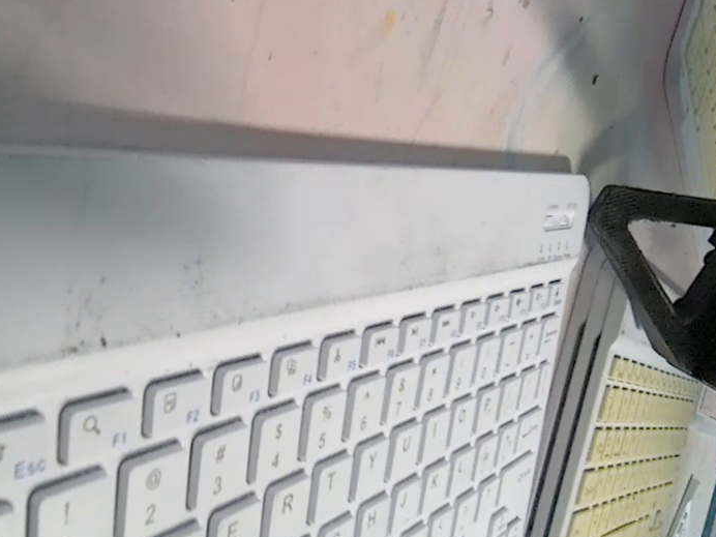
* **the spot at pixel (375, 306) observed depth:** 17.2 centimetres
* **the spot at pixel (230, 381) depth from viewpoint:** 13.2 centimetres
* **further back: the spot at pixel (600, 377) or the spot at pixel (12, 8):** The spot at pixel (600, 377)
